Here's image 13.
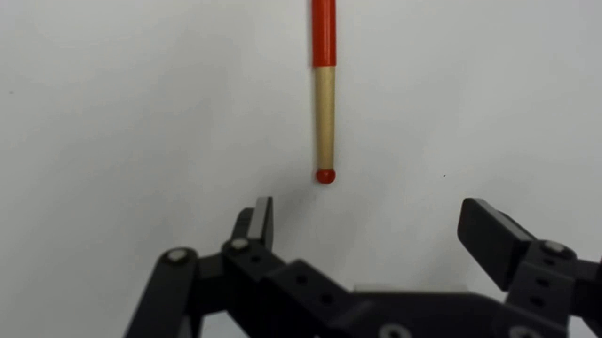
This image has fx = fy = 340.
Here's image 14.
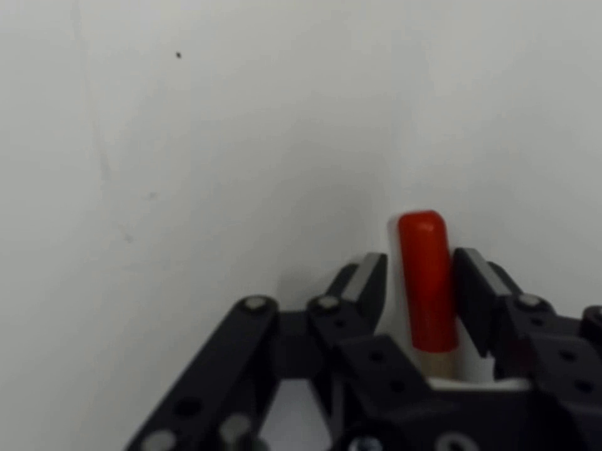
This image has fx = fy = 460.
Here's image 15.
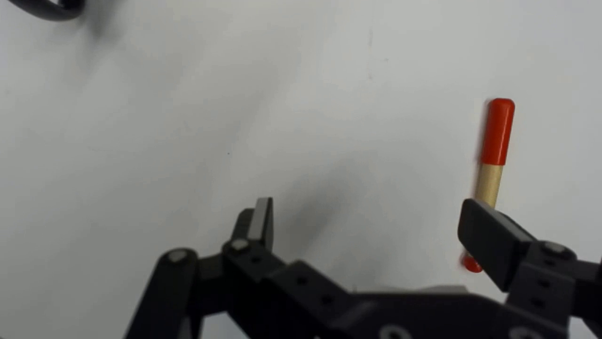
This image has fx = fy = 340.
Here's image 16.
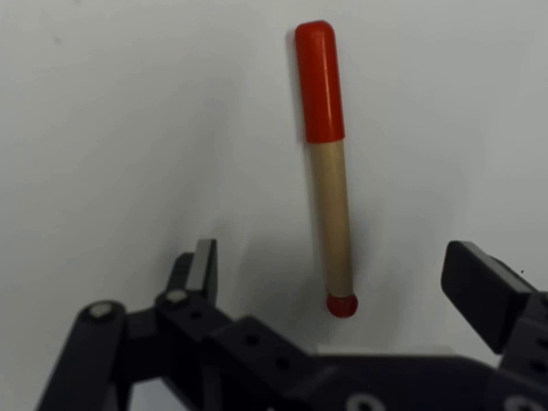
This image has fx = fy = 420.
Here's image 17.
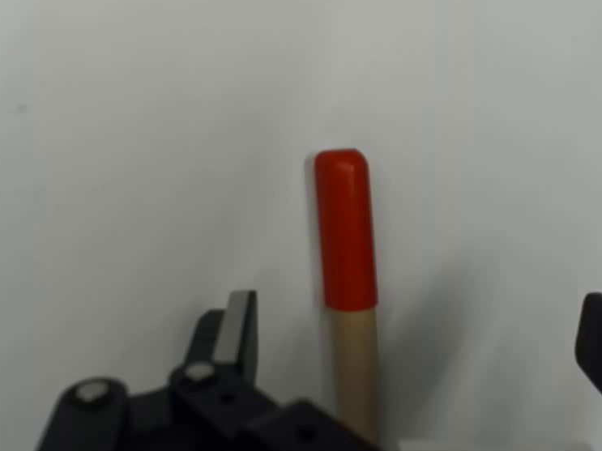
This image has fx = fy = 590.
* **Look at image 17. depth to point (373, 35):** 18.5 centimeters
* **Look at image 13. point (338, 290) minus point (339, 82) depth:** -16.2 centimeters
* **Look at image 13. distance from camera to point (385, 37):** 25.3 centimeters
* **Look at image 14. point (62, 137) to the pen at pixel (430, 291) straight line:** 12.9 centimeters
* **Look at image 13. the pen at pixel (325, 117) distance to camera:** 24.2 centimeters
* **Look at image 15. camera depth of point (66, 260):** 24.3 centimeters
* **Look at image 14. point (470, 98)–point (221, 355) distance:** 12.3 centimeters
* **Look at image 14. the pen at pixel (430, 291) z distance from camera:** 15.1 centimeters
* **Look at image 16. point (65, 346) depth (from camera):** 9.4 centimeters
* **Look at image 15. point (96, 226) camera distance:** 24.2 centimeters
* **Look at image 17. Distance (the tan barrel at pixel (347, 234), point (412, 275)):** 3.4 centimeters
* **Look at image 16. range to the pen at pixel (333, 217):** 18.4 centimeters
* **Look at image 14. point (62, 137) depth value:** 15.1 centimeters
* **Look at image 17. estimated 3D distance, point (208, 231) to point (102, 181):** 3.3 centimeters
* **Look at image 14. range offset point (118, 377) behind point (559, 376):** 6.9 centimeters
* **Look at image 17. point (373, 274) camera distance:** 17.8 centimeters
